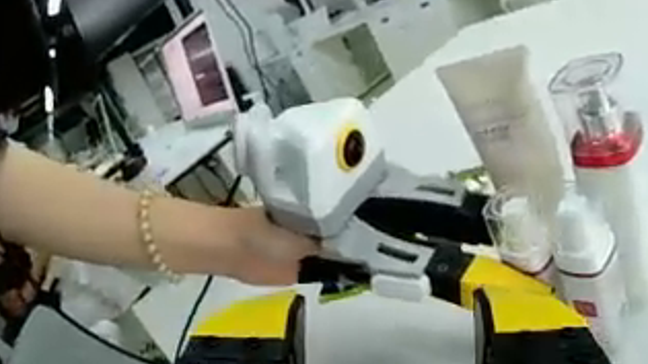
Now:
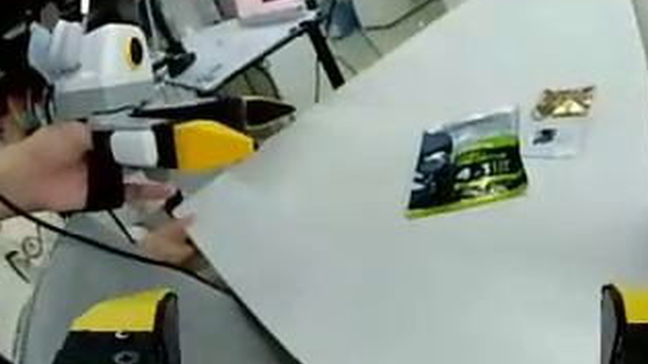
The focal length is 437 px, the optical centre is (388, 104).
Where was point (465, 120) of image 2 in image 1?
hidden
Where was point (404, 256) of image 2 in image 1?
[315, 337]
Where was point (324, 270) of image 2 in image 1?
hidden
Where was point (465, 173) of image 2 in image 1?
hidden
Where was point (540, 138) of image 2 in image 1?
hidden
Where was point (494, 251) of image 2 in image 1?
[388, 328]
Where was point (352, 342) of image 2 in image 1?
out of view
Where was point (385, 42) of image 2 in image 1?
hidden
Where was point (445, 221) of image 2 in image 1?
[350, 303]
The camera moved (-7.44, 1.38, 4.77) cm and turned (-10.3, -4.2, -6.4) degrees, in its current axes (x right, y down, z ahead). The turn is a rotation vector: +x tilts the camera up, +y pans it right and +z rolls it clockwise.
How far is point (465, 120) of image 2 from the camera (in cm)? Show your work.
In image 1: hidden, so can't triangulate
Estimated depth ≈ 51.5 cm
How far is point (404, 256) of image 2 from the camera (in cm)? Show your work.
In image 1: (315, 337)
Lens distortion: too large to triangulate
Estimated depth ≈ 35.5 cm
